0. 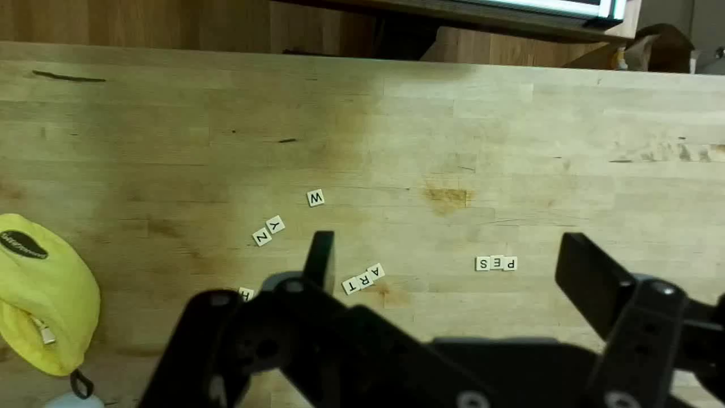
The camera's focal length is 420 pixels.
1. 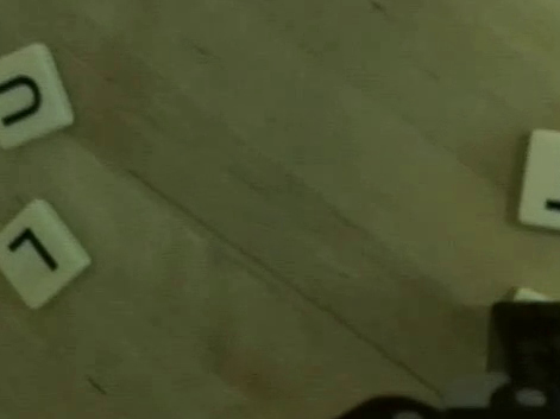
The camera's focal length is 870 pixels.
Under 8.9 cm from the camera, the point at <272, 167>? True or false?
false
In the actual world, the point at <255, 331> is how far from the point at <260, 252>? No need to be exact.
2 cm
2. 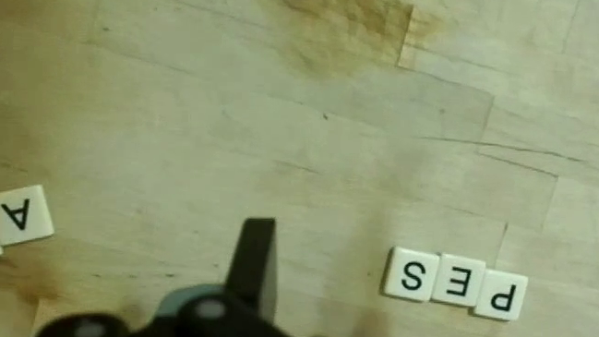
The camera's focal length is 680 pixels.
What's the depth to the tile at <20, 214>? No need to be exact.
24 cm
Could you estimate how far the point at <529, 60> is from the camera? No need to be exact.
26 cm
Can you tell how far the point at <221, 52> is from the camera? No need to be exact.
25 cm
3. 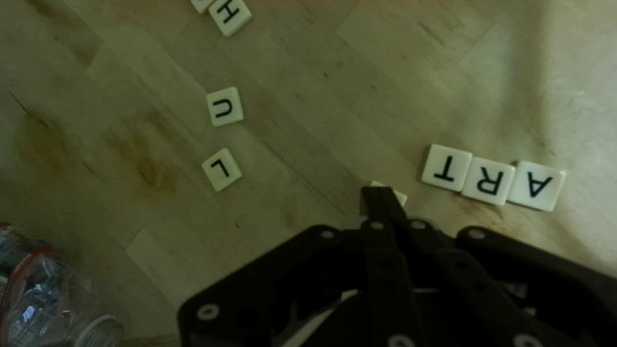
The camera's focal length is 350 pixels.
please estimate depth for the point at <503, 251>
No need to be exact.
11 cm
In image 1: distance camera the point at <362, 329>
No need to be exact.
19 cm
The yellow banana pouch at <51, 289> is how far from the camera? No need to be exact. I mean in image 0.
47 cm
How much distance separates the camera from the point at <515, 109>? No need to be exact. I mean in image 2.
26 cm
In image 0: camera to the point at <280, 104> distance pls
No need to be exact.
52 cm
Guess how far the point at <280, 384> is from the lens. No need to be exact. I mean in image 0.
56 cm
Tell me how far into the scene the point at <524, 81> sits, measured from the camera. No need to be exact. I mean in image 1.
17 cm
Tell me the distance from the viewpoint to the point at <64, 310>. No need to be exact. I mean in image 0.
47 cm
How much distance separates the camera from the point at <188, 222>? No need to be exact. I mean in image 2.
25 cm
